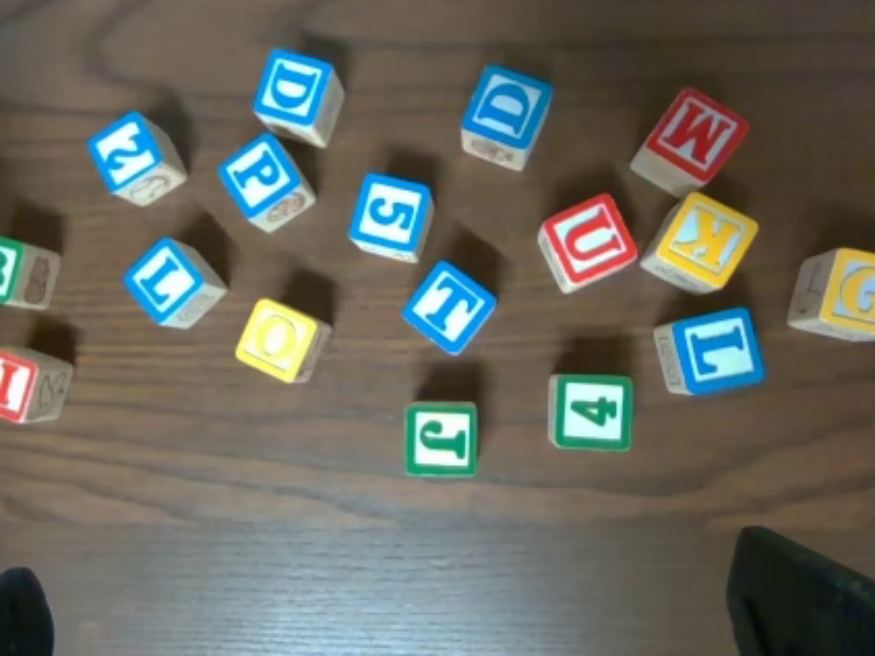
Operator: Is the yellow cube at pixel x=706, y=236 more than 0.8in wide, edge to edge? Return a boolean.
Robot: True
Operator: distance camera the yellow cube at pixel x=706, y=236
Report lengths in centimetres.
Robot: That's 27.1cm.
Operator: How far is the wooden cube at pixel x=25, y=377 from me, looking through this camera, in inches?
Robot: Roughly 12.6in.
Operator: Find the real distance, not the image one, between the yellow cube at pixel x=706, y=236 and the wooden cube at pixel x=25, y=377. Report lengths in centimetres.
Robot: About 31.0cm apart.
